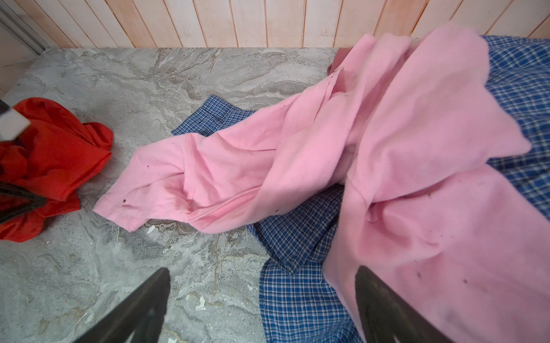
[request] fingertips to the cloth at (60, 153), forward component along the tool axis only? Roughly is fine.
[reply] approximately 0.18 m
[request] Identify whether the pink garment at (400, 126) is left or right of the gripper in the image.
[reply] right
[request] teleop check: sideways distance from claw to the cloth at (60, 153)? Roughly is fine.
[reply] left by 0.27 m
[request] What's the remaining forward stroke to the pink garment at (400, 126)? Roughly is fine.
[reply] approximately 0.06 m
[request] Gripper vs the pink garment at (400, 126) in the camera picture: move up or move down to point straight at it?
[reply] up
